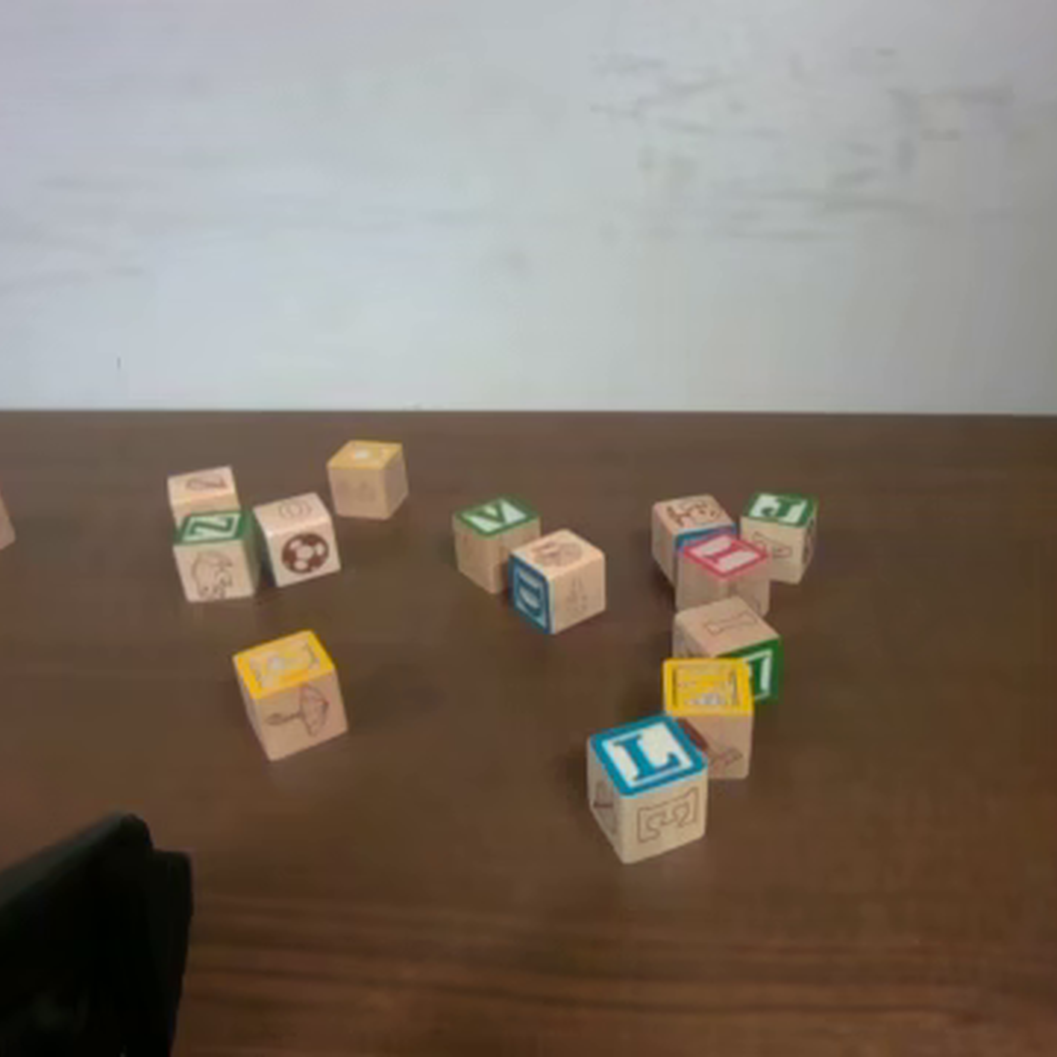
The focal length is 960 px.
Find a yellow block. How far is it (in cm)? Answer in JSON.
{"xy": [274, 665], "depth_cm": 34.7}
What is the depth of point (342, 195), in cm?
56.2
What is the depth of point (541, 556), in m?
0.410
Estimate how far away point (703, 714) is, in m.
0.323
